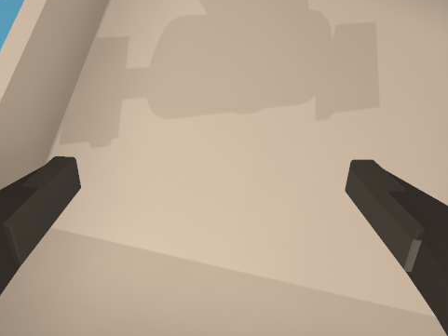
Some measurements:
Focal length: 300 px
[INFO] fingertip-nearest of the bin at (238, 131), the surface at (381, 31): The bin.
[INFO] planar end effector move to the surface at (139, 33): 0.04 m to the left; 0.04 m up.
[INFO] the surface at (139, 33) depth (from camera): 0.15 m.
